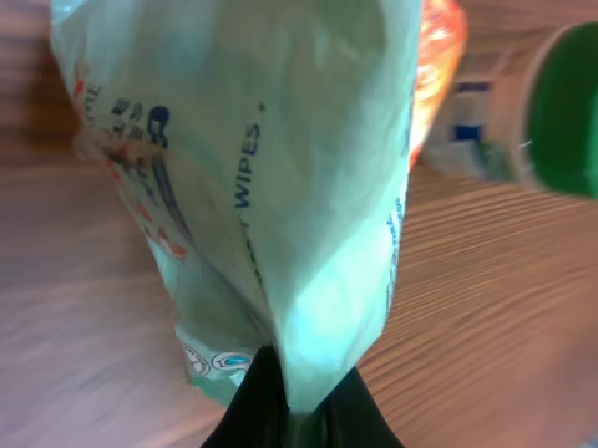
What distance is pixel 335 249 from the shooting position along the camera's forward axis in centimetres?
7.7

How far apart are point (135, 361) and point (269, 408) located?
4.23 inches

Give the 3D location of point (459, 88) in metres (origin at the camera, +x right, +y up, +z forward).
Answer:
(0.069, 0.058, 0.171)

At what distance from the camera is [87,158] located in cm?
13.1

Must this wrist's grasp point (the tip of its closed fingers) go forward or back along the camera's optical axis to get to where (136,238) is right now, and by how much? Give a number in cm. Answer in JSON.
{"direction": "forward", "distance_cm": 5.0}

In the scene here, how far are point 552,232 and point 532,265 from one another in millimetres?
32

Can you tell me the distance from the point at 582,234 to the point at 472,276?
0.517 ft

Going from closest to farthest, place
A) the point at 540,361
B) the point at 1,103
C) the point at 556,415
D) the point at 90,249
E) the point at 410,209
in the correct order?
the point at 1,103
the point at 90,249
the point at 410,209
the point at 540,361
the point at 556,415

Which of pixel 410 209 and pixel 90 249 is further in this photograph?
pixel 410 209

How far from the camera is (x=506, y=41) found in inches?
6.35

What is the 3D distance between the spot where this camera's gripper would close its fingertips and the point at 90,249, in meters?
0.089

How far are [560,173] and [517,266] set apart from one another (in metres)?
0.173

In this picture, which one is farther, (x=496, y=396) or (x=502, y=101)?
(x=496, y=396)

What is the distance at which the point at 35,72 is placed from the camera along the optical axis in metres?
0.118

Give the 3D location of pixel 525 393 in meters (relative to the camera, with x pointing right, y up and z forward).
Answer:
(0.208, -0.157, 0.361)

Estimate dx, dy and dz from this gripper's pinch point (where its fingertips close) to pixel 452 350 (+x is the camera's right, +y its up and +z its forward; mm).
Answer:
(102, -53, 180)

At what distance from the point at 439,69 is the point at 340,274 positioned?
0.121 m

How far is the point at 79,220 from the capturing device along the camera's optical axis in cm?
13.4

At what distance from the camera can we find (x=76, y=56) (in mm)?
108

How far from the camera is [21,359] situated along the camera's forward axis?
0.135 meters

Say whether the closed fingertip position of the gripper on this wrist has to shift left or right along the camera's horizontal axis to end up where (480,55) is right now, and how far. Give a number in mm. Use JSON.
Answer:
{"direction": "right", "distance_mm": 73}

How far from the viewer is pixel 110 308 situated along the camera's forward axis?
0.146m

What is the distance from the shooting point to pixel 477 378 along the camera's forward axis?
304mm

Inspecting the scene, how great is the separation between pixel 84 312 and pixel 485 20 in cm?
23.2

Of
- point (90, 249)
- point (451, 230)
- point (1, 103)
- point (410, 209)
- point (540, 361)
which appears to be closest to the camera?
point (1, 103)

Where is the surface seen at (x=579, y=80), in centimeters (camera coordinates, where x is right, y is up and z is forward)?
(9.4, 4.8, 13.0)

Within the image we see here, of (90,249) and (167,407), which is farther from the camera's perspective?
(167,407)
